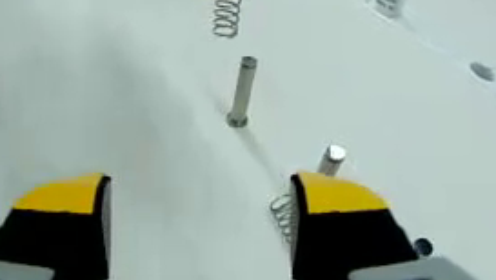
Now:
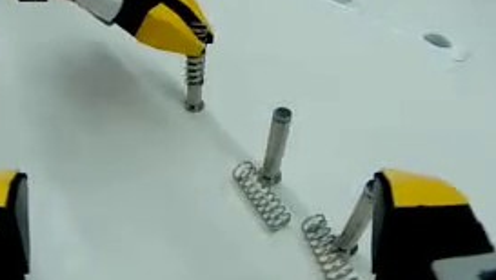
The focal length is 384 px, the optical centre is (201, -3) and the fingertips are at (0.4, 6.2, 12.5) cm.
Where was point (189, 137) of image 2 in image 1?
[229, 153]
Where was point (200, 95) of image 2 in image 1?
[245, 111]
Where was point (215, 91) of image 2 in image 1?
[257, 108]
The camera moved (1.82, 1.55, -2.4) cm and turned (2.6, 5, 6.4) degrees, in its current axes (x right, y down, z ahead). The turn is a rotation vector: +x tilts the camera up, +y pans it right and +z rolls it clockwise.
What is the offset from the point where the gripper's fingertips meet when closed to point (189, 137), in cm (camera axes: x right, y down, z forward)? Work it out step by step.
Same point in image 1: (229, 153)
Lens distortion: too large to triangulate
Estimated depth ≈ 27.4 cm
Right of the camera ≈ -0.9 cm
Down from the camera ≈ 10.5 cm
From the fingertips = (right, down, depth) − fingertips = (-0.9, 10.5, 27.4) − (0.4, 6.2, 12.5) = (-1.3, 4.3, 14.9) cm
Between the fingers? no
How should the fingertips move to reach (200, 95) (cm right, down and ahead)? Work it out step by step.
Same point in image 1: (245, 111)
Lens distortion: small
With the camera's turn undone = (245, 111) rotated by (-2.6, -5, -6.4) degrees = (225, 125)
Disparity in y = 125 − 95 = 30 px
Pixels from centre = 125 − (-3) = 128 px
Depth = (focal length × move down − pixels from centre × move ahead) / disparity = (384 × 1.55 − 128 × (-2.4)) / 30 = (595.2 − (-307.2)) / 30 = 902.4 / 30 = 30.1 cm
Right of the camera ≈ 0.0 cm
Down from the camera ≈ 7.9 cm
From the fingertips = (right, down, depth) − fingertips = (0.0, 7.9, 30.1) − (0.4, 6.2, 12.5) = (-0.4, 1.7, 17.6) cm
Between the fingers? no
